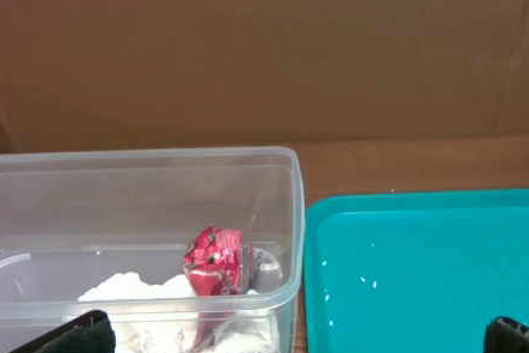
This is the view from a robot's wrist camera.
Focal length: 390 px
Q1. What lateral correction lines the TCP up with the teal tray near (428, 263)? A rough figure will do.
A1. Estimate: 0.12 metres to the right.

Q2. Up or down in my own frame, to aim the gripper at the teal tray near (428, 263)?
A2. Move down.

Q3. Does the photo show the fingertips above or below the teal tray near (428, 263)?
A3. In the photo, the fingertips are below the teal tray near (428, 263).

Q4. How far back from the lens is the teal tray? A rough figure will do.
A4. 0.36 metres from the camera.

